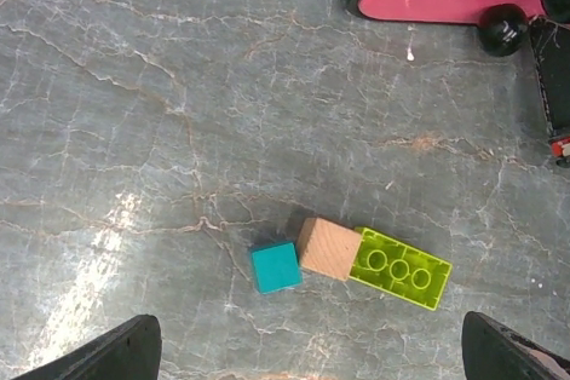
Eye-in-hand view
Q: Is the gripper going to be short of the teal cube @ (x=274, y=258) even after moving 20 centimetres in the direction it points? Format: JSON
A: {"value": false}
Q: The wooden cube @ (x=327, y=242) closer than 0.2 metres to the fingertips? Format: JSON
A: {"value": true}
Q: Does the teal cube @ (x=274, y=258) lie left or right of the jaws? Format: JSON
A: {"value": "left"}
